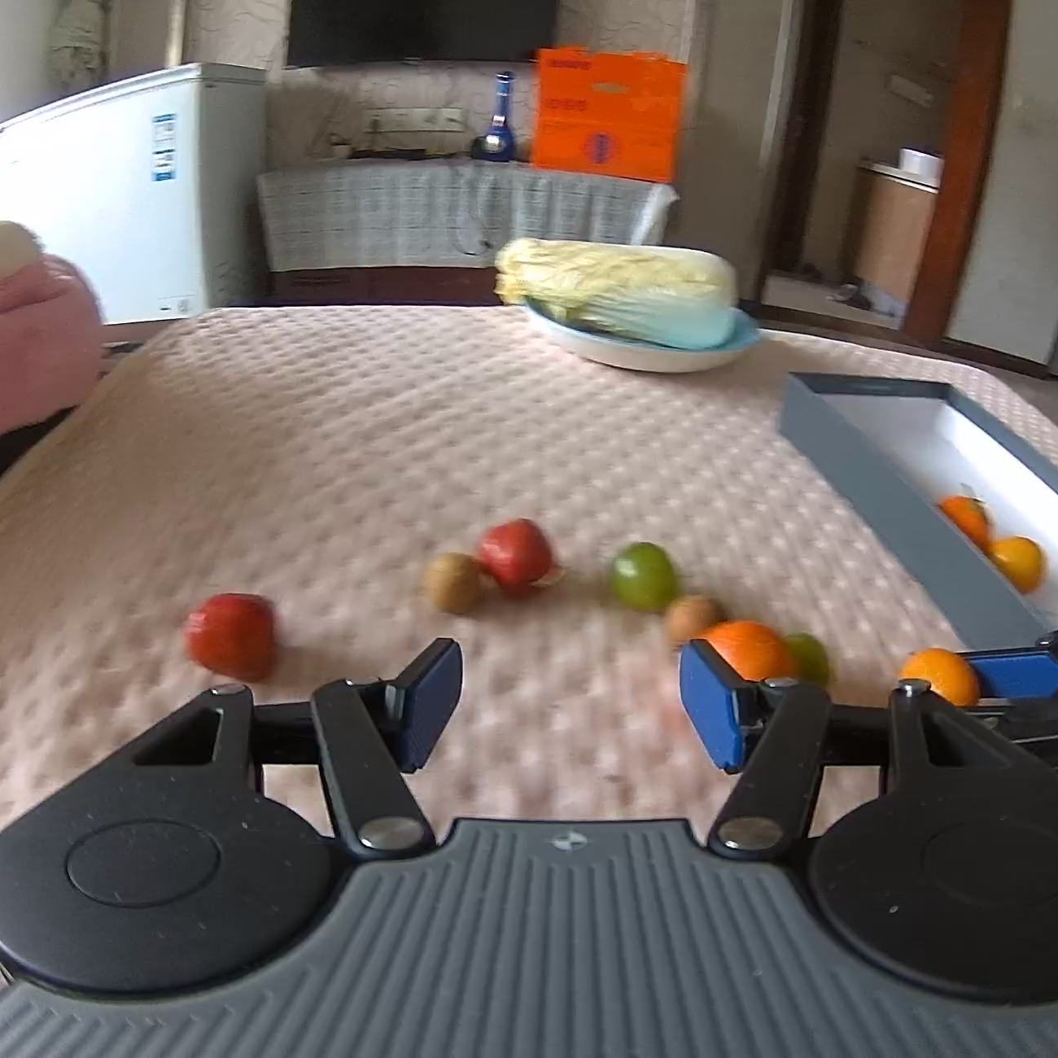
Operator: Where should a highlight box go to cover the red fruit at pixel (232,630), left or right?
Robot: left
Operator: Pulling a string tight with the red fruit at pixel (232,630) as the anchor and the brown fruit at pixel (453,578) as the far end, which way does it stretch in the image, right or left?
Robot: right
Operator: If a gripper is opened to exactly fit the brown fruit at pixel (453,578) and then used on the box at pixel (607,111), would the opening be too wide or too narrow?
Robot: too narrow
